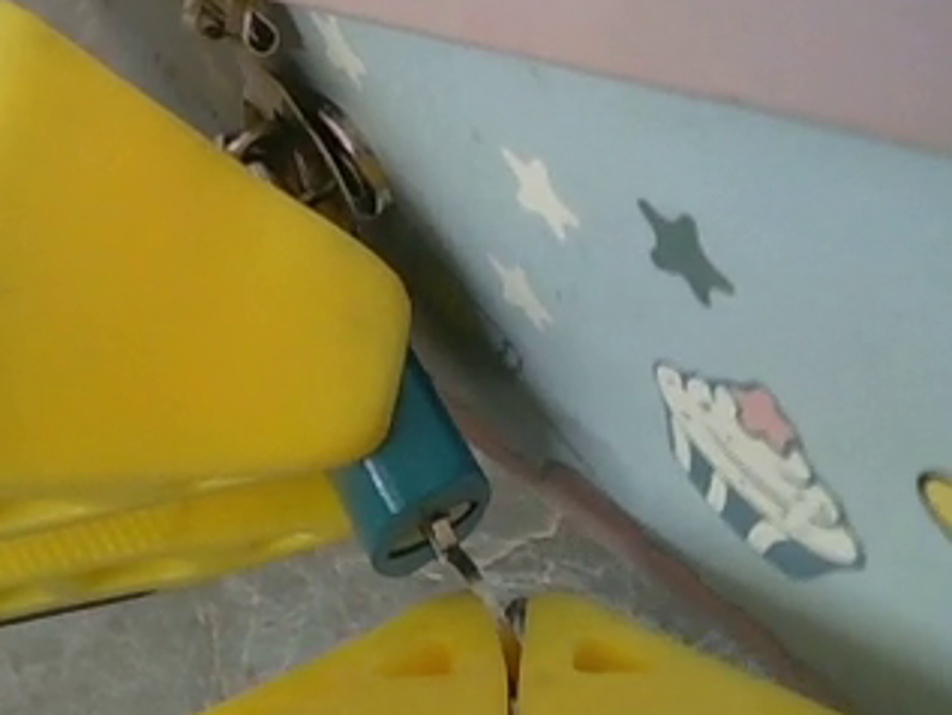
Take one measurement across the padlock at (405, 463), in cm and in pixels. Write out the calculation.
Physical size ~ 1.1 cm
Edge pixels: (344, 499), (459, 433)
Apparent size = sqrt((459 - 344)**2 + (499 - 433)**2) = 133 px
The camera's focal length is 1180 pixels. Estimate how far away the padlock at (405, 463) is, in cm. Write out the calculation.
Distance from the camera = focal length * physical size / apparent size = 1180 * 1.1 / 133 = 9.8 cm
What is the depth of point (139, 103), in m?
0.083
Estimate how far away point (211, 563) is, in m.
0.114
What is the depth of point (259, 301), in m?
0.085
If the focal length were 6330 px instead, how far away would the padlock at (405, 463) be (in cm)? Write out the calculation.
Distance from the camera = focal length * physical size / apparent size = 6330 * 1.1 / 133 = 52.4 cm
